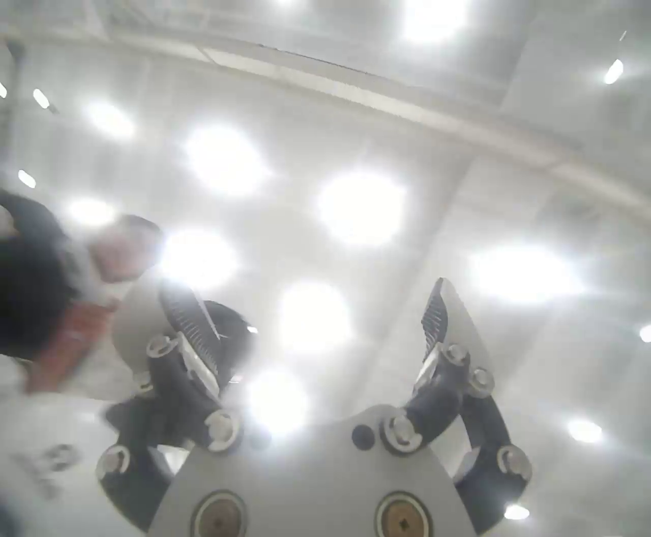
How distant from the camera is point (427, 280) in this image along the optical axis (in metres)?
2.487

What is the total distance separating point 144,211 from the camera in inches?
130.52

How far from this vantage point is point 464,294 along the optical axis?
2.290m

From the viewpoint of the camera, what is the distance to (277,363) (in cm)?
332.1
